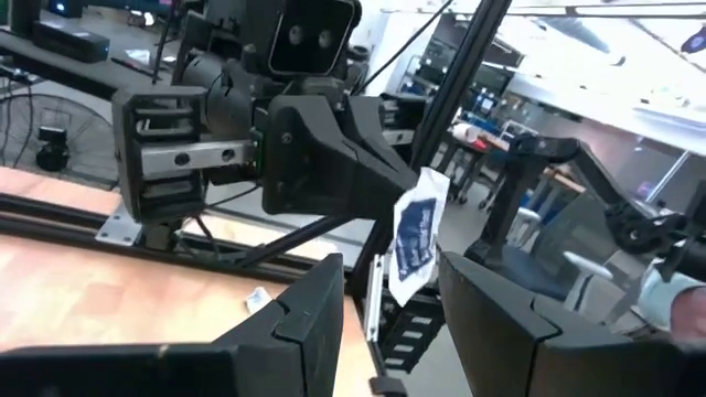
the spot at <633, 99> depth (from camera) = 452.6 cm
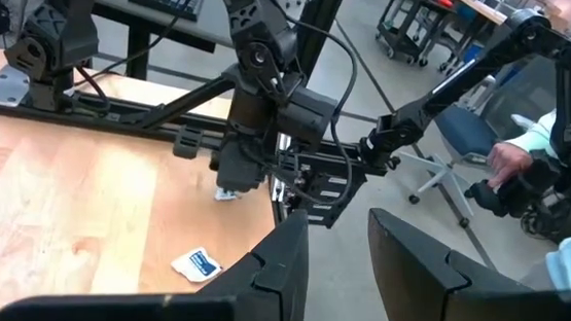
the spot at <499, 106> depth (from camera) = 218.7 cm
